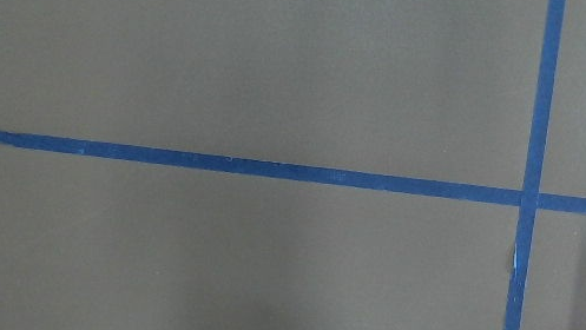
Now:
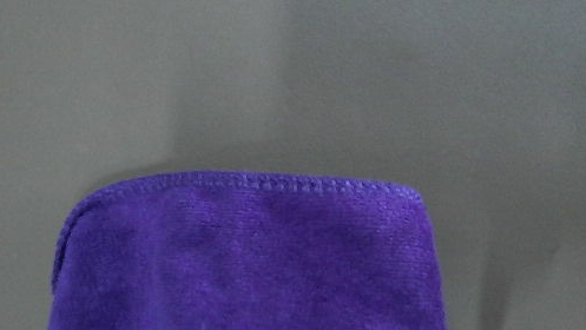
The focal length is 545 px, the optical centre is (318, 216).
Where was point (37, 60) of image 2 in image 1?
[70, 314]
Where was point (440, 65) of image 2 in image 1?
[285, 317]
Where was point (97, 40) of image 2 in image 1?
[104, 304]
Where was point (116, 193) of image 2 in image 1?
out of view
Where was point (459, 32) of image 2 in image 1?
[294, 301]
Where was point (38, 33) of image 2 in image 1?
[71, 300]
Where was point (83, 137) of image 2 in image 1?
out of view
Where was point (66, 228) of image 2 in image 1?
out of view
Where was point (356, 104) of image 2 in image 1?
out of view
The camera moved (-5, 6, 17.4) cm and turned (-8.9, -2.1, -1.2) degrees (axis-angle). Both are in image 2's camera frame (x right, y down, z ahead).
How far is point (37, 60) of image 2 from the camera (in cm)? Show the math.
In image 1: (70, 314)
Lens distortion: small
Corrected for the turn = (70, 314) rotated by (8.9, 2.1, 1.2) degrees = (96, 223)
Shift in y = 223 − 60 = 163 px
Pixels from centre = 223 − 216 = 7 px
Depth = (focal length × move down − pixels from centre × move ahead) / shift = (545 × 6 − 7 × 17.4) / 163 = (3270 − 121.8) / 163 = 3148.2 / 163 = 19.3 cm
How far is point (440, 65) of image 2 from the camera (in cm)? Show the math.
In image 1: (285, 317)
Lens distortion: small
Corrected for the turn = (285, 317) rotated by (8.9, 2.1, 1.2) degrees = (304, 231)
Shift in y = 231 − 65 = 166 px
Pixels from centre = 231 − 216 = 15 px
Depth = (focal length × move down − pixels from centre × move ahead) / shift = (545 × 6 − 15 × 17.4) / 166 = (3270 − 261) / 166 = 3009 / 166 = 18.1 cm
